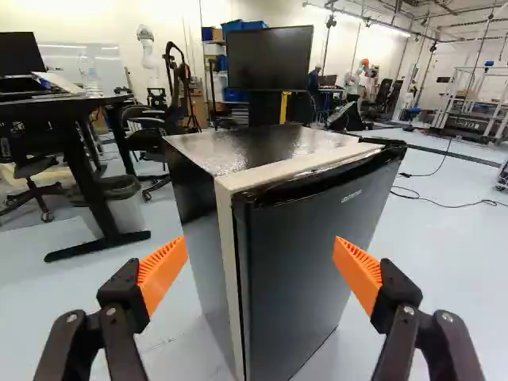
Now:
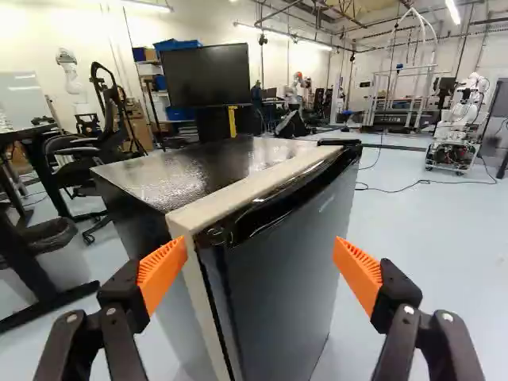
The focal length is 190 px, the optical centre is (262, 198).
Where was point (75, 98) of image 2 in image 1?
[149, 73]
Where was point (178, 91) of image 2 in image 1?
[237, 73]
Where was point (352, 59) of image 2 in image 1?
[433, 49]
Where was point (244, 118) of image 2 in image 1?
[296, 105]
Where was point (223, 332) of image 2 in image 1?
[241, 276]
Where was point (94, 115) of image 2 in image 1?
[162, 90]
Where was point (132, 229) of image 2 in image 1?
[187, 188]
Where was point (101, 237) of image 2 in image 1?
[157, 197]
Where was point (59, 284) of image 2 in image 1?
[121, 227]
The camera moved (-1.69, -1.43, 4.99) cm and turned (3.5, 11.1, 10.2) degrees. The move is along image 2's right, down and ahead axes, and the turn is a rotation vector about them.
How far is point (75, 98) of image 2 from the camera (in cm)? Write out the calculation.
In image 1: (149, 73)
Lens distortion: too large to triangulate
Depth by eye ≈ 211.6 cm
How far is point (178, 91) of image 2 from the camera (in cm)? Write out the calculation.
In image 1: (237, 73)
Lens distortion: small
Without the rotation = (237, 73) rotated by (-3.5, -11.1, -10.2) degrees = (178, 92)
Shift in y = 92 - 91 = 1 px, too small to triangulate
Depth by eye ≈ 346.5 cm
